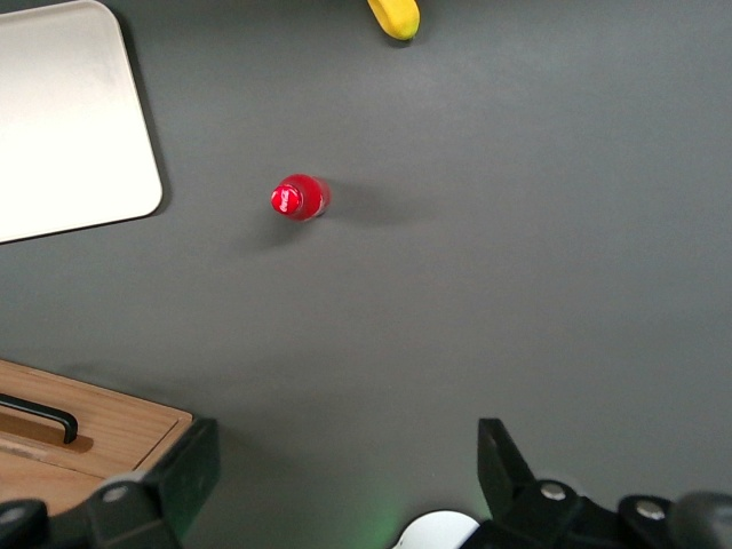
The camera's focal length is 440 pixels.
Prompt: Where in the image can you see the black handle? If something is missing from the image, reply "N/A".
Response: (52,413)

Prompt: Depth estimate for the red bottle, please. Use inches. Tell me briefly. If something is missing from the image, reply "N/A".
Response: 17.3 inches.

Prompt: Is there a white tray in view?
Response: Yes.

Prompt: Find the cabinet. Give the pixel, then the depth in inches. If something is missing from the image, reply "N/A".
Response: (109,429), 22.3 inches

